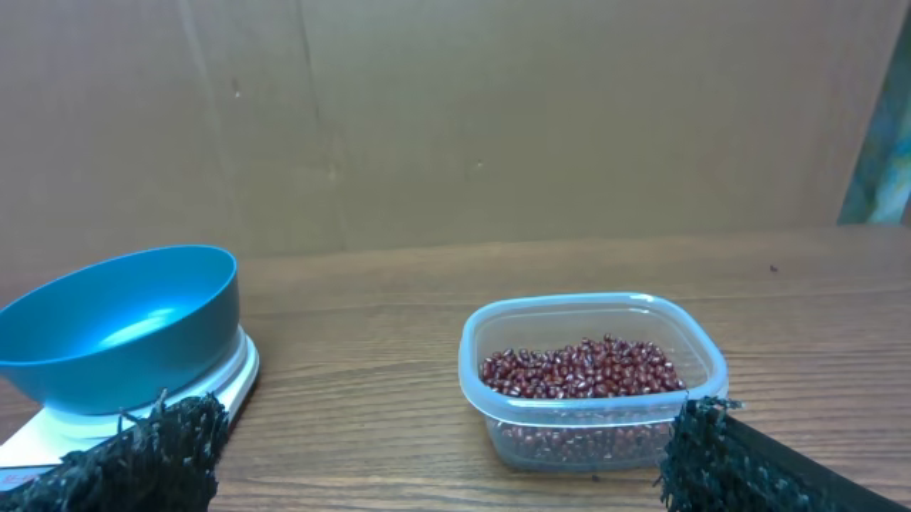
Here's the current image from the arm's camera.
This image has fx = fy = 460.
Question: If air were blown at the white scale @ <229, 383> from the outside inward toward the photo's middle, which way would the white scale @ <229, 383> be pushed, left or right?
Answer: right

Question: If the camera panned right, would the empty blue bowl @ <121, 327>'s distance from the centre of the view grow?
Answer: yes

